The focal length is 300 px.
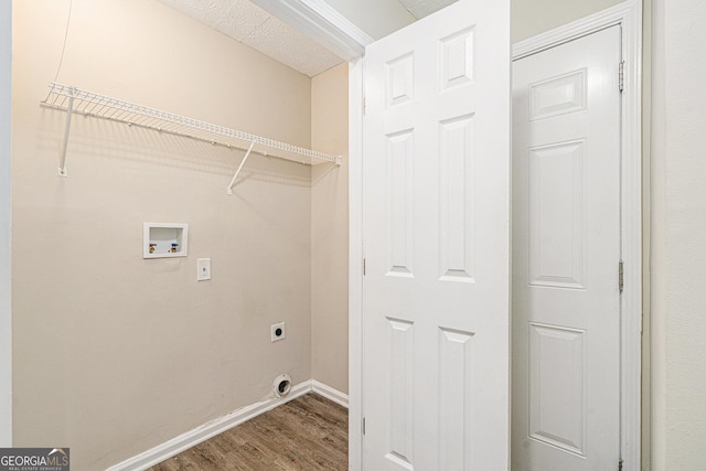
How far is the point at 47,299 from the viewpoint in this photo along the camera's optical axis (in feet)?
4.65

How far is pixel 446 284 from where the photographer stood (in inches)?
46.6

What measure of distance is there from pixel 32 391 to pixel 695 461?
2.32 metres

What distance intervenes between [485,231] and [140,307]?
1808 mm

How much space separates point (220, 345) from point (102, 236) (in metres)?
0.94

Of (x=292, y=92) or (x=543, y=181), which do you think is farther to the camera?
(x=292, y=92)

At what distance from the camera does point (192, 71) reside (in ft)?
6.23

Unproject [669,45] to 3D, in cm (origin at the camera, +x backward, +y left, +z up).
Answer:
(-70, -73, 44)

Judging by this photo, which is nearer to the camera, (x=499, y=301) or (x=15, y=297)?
(x=499, y=301)

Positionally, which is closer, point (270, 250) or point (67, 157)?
point (67, 157)

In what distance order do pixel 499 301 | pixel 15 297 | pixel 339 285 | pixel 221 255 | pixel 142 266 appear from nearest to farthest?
1. pixel 499 301
2. pixel 15 297
3. pixel 142 266
4. pixel 221 255
5. pixel 339 285

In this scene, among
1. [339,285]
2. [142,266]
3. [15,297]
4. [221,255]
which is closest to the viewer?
[15,297]

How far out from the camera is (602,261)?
4.19ft

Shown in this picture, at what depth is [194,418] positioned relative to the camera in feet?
6.20

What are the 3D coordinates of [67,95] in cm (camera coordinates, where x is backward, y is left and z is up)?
(-138, 129, 63)

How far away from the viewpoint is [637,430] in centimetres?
119

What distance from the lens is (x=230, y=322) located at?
206 cm

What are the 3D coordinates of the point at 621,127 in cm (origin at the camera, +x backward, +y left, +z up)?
(-123, -108, 44)

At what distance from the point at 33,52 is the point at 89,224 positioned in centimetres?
80

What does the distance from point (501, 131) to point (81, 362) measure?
2.15 meters

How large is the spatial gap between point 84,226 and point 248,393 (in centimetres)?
145

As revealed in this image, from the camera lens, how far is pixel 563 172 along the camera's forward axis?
1.37 metres

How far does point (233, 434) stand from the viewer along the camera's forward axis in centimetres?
197
